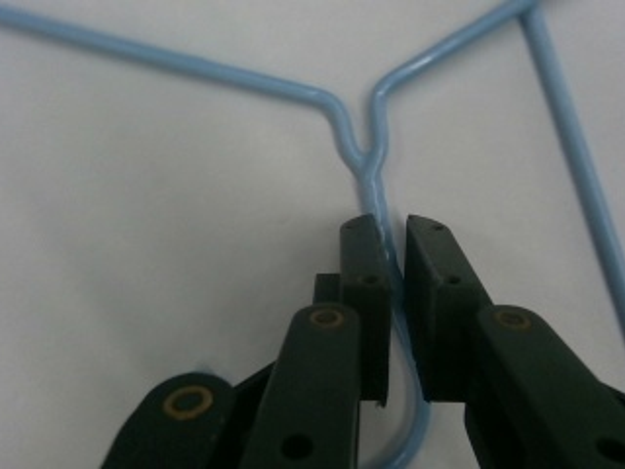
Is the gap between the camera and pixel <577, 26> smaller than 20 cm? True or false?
true
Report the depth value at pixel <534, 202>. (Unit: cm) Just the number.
10.9
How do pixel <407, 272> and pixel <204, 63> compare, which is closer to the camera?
pixel <407, 272>
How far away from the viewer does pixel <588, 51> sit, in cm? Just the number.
10.8
